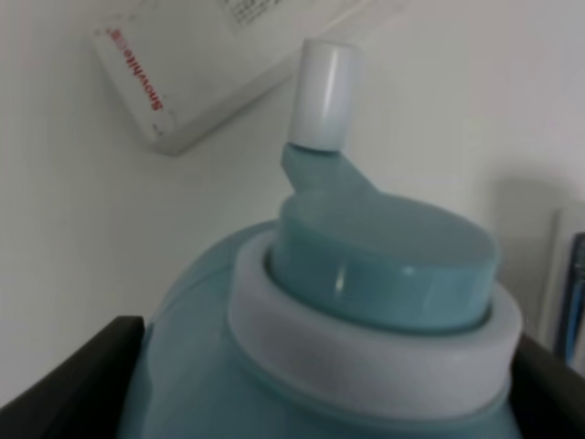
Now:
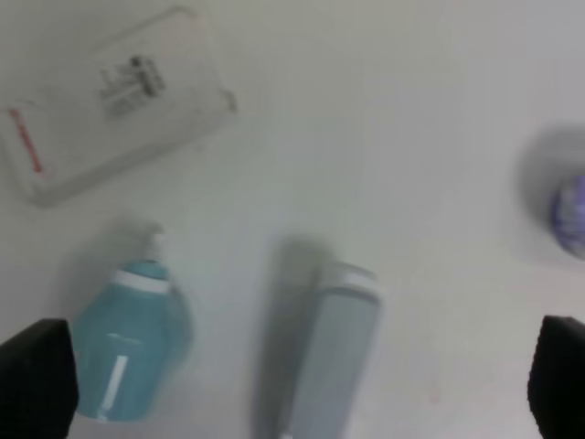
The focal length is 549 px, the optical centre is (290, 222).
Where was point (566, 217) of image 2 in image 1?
out of view
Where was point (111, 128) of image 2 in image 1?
[240, 36]
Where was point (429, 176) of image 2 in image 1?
out of view
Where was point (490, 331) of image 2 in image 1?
out of view
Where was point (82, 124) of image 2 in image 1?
[203, 36]
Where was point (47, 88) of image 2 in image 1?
out of view
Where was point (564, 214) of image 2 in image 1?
out of view
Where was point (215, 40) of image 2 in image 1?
out of view
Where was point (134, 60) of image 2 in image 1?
out of view
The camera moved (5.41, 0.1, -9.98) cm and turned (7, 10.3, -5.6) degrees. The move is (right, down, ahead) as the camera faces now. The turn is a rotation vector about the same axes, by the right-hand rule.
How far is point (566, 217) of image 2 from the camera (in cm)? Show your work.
Match in image 1: out of view, so can't triangulate
Estimated depth ≈ 36.7 cm
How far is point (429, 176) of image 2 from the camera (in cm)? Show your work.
Match in image 1: out of view, so can't triangulate
Estimated depth ≈ 39.0 cm
